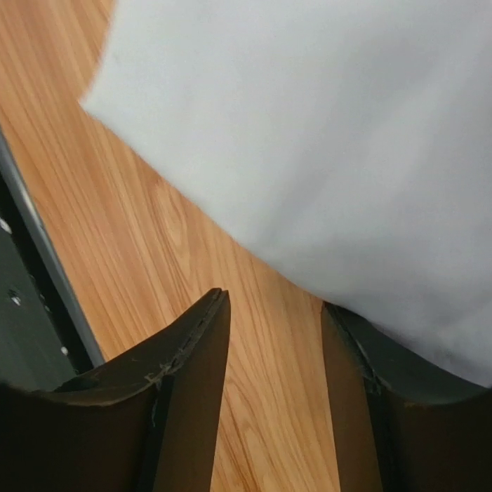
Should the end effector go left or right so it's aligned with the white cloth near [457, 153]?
right
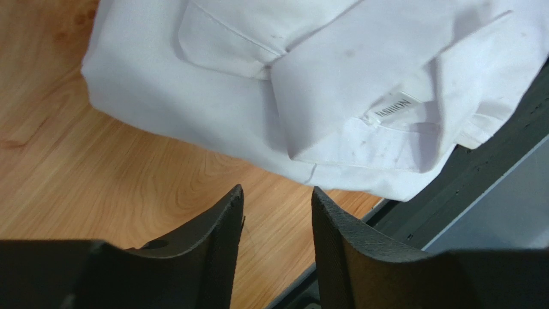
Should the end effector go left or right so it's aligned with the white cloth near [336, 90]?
right
